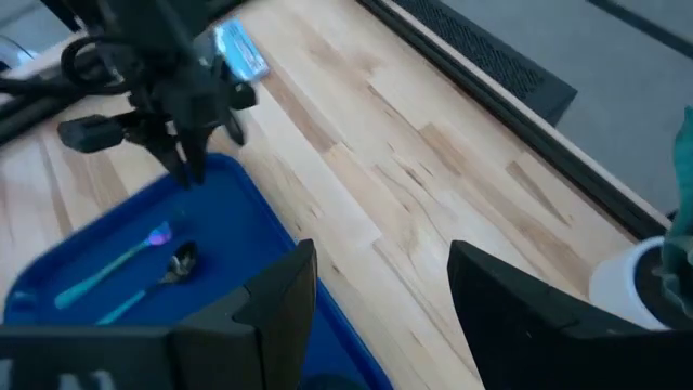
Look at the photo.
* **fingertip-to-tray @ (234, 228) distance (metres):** 0.41
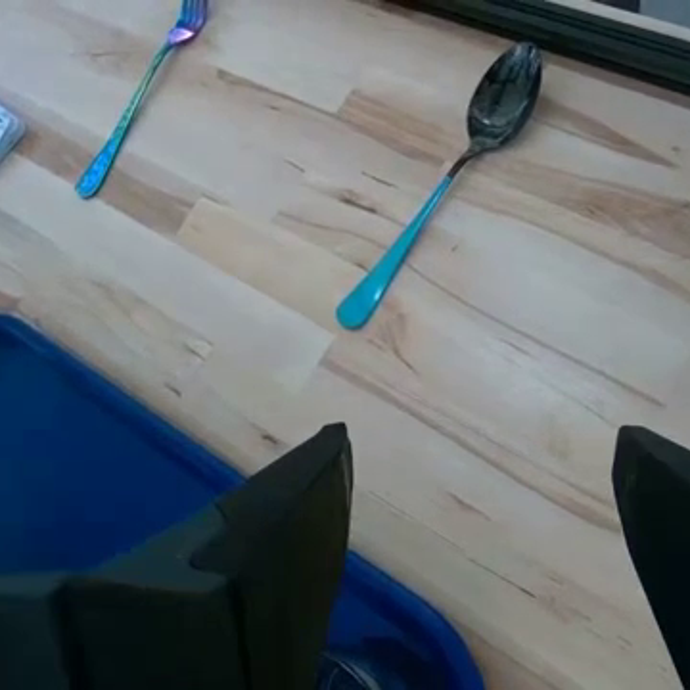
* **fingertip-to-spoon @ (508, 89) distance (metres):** 0.33
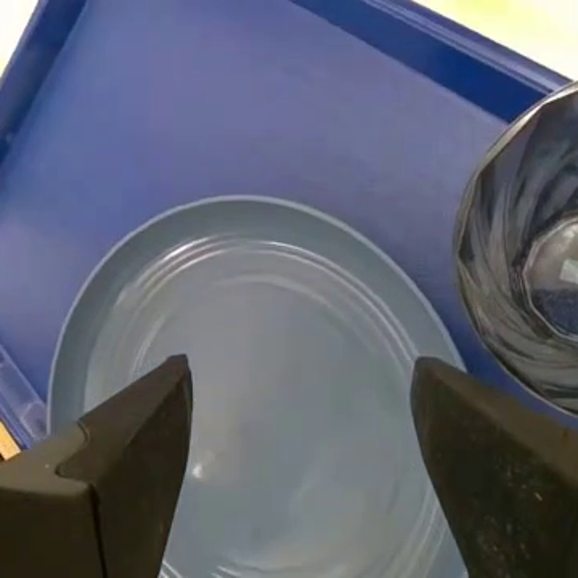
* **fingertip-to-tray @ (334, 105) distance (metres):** 0.22
